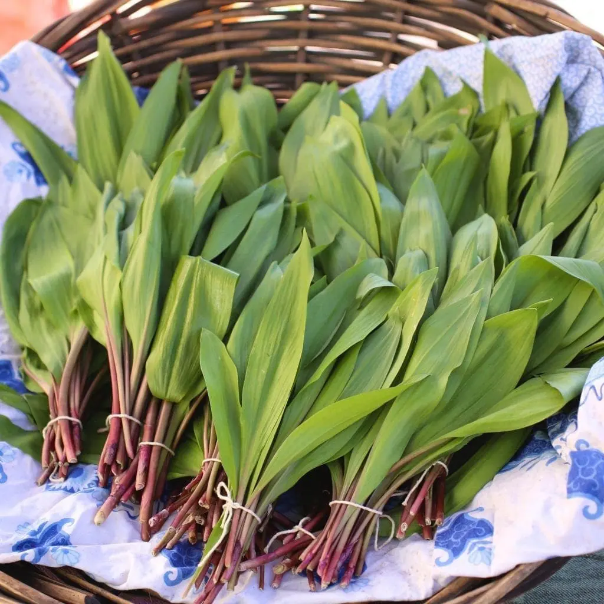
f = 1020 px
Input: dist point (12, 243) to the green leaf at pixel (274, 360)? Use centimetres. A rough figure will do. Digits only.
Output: 27
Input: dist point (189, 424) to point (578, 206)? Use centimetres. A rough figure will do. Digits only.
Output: 33
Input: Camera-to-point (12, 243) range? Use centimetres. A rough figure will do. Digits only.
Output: 81
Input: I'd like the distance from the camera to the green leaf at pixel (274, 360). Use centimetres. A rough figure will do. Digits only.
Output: 66
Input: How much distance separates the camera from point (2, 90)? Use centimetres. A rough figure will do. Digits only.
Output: 87
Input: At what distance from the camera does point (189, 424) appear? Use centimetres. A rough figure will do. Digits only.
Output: 72
